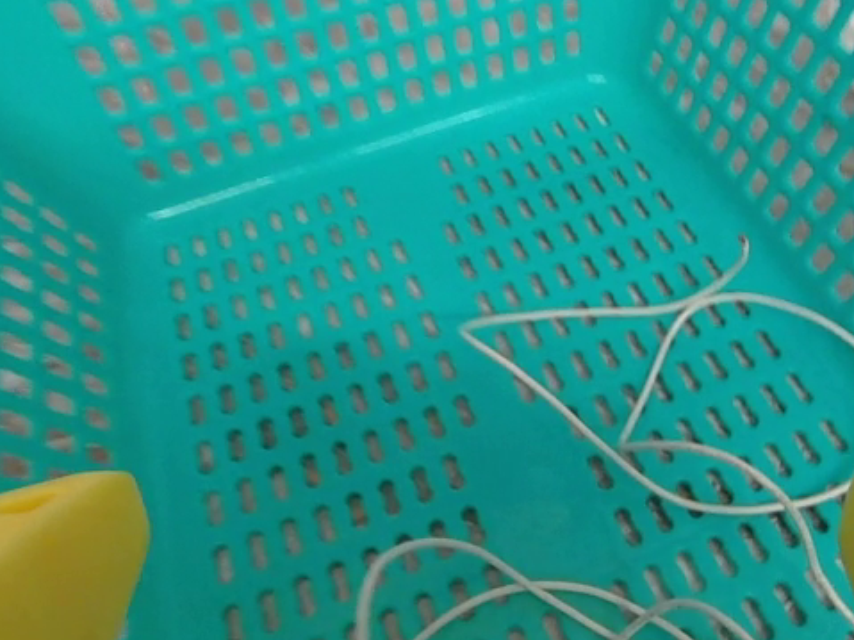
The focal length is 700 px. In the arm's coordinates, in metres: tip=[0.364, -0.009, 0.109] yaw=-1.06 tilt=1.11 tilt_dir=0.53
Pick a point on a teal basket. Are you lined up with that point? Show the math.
Teal basket: at (346, 18)
Spot straight below the gripper: (506, 635)
Error right in the picture ≈ -0.047 m
Error up in the picture ≈ 0.170 m
Picture right, in the arm's axes = (cos(yaw), sin(yaw)) = (cos(-1.06), sin(-1.06)) = (0.489, -0.872)
Picture up, in the arm's axes = (-sin(yaw), cos(yaw)) = (0.872, 0.489)
Move = error right × picture right + error up × picture up = -0.047 × (0.489, -0.872) + 0.170 × (0.872, 0.489) = (0.125, 0.124) m
Goal = tip + move = (0.364, -0.009) + (0.125, 0.124) = (0.489, 0.115) m
Length of the move = √(0.125² + 0.124²) = 0.176 m
Lined up (within 0.02 m)? 0.176 ≥ 0.02, so no
